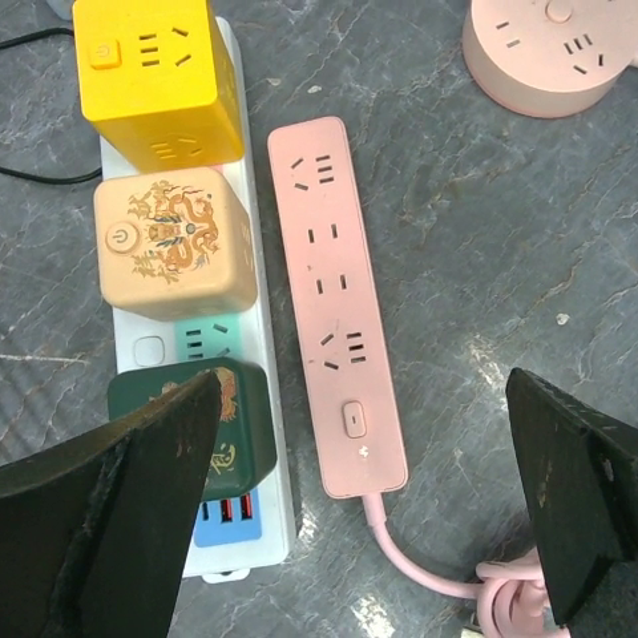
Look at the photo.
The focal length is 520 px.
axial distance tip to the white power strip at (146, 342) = 8.3 centimeters
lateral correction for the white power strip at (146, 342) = left
